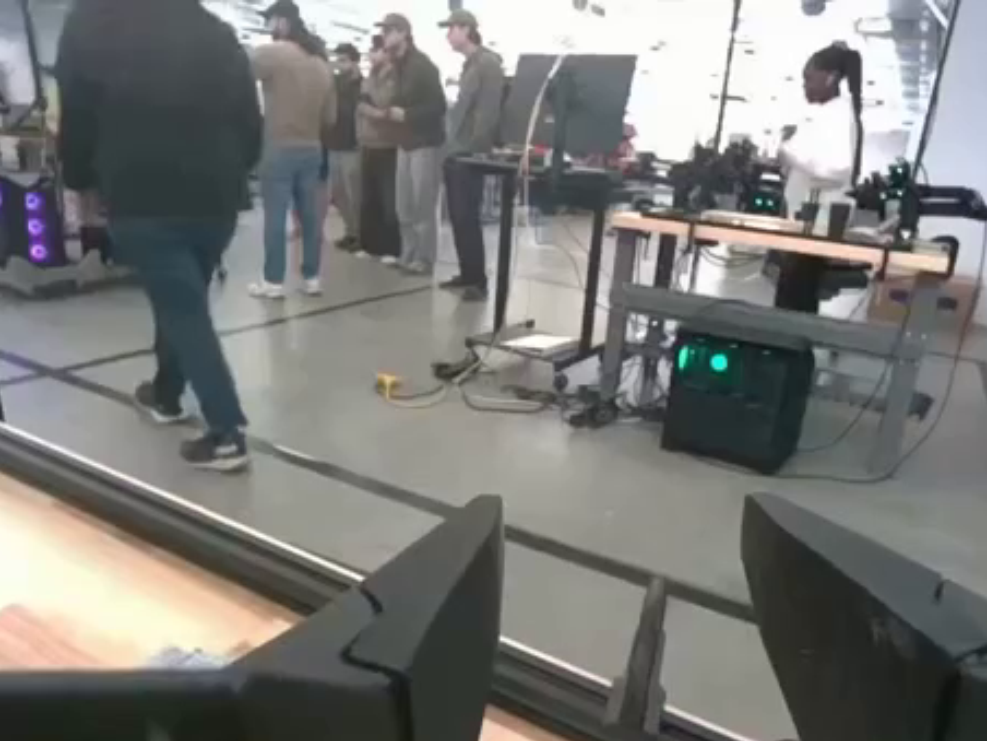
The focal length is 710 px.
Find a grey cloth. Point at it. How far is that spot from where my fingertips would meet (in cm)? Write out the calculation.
Where the fingertips would meet: at (623, 518), depth ≈ 10.9 cm
Grey cloth: at (472, 119), depth ≈ 341.3 cm
Forward = object depth - fingertip depth = 341.3 - 10.9 = 330.4 cm
Right of the fingertips ≈ -40.8 cm
Down from the fingertips ≈ -136.5 cm
Total distance = √(forward² + right² + down²) = √(330.4² + (-40.8)² + (-136.5)²) = 359.8 cm
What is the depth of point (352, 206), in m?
4.511
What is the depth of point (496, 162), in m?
3.167
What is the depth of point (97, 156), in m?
2.049
